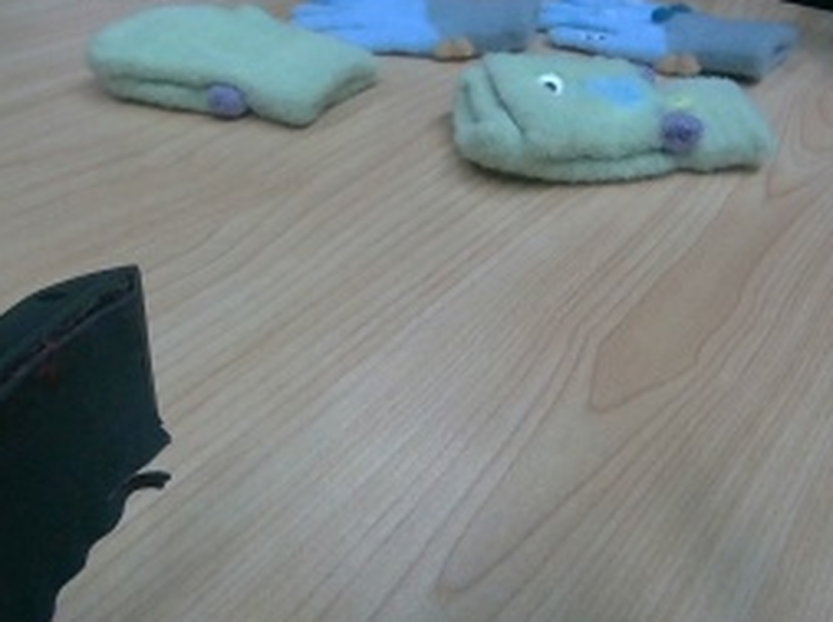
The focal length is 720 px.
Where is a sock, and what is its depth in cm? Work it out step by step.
Pixel: (400, 18)
Edges: (294, 15), (534, 29)
Size in pixels = √((534 − 294)² + (29 − 15)²) = 240 px
Actual size ≈ 12.9 cm
Distance from the camera = focal length × actual size ÷ size in pixels = 720 × 12.9 ÷ 240 = 38.7 cm
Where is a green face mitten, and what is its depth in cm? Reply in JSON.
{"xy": [567, 116], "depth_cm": 25.0}
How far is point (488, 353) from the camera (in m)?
0.19
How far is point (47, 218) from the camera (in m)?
0.23
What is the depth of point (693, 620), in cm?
13.0
